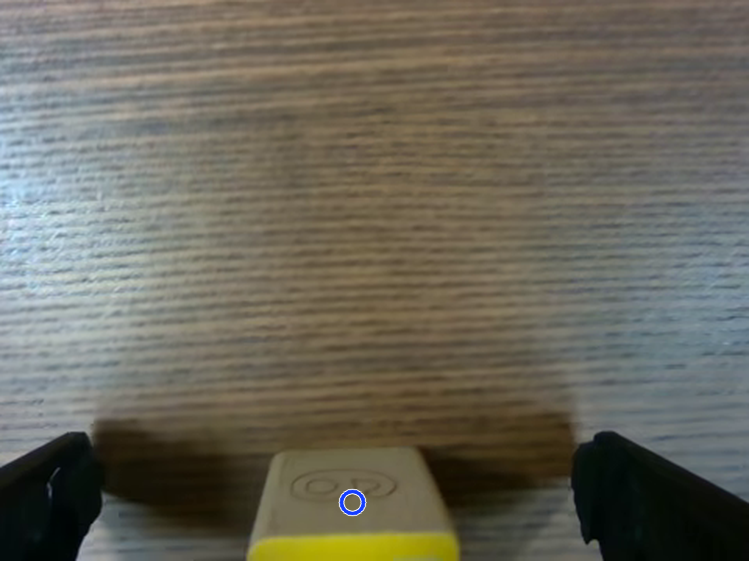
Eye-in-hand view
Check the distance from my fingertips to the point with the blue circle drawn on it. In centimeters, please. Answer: around 1.5 cm
